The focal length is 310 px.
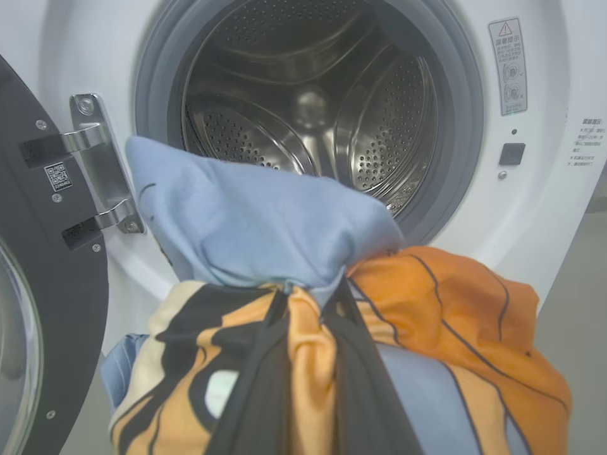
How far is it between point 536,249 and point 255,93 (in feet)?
1.631

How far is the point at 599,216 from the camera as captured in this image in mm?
1051

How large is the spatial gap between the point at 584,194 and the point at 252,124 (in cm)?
50.9

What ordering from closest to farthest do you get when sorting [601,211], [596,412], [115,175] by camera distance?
1. [115,175]
2. [596,412]
3. [601,211]

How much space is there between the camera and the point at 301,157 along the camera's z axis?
2.048 feet

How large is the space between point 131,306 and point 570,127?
0.478 m

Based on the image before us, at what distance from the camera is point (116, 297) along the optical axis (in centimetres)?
35.4

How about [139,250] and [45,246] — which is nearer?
[45,246]

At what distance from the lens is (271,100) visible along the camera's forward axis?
57.4 centimetres

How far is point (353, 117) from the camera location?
0.588m

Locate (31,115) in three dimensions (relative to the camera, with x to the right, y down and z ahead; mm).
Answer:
(-190, -78, 216)

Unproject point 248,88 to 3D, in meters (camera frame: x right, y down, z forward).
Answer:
(-0.098, -0.251, 0.554)

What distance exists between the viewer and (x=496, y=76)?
0.807 feet

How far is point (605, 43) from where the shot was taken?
21.9 cm

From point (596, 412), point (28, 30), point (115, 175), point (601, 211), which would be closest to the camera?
point (28, 30)

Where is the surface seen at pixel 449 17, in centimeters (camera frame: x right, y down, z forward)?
(11.1, -16.1, 22.1)

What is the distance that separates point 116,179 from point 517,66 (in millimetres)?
367

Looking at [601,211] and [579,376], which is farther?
[601,211]

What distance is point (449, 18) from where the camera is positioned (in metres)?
0.221

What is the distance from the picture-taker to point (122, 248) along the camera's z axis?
1.085ft

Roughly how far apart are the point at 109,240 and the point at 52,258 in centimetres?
8.0

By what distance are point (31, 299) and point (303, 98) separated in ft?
1.648

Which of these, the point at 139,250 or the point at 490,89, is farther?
the point at 139,250
